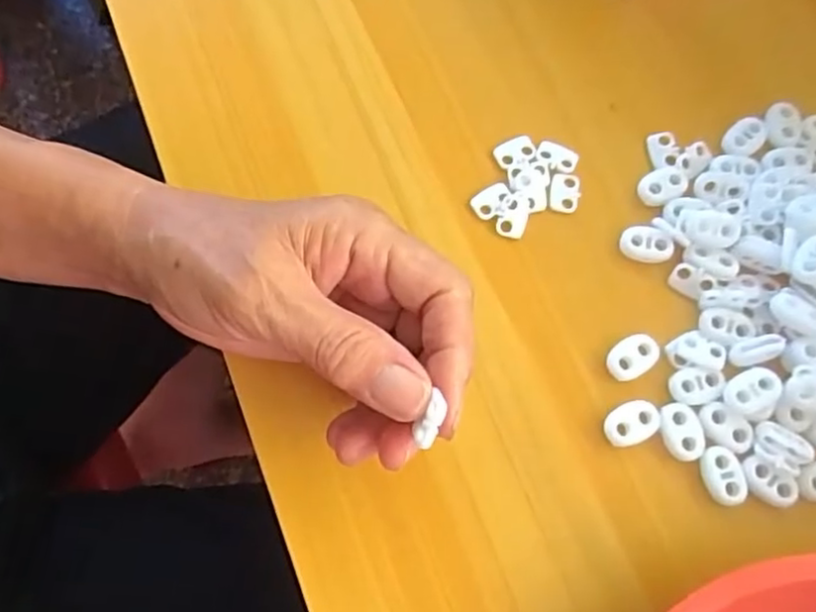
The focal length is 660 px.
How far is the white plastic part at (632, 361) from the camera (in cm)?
27.3
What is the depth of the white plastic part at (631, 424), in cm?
26.4
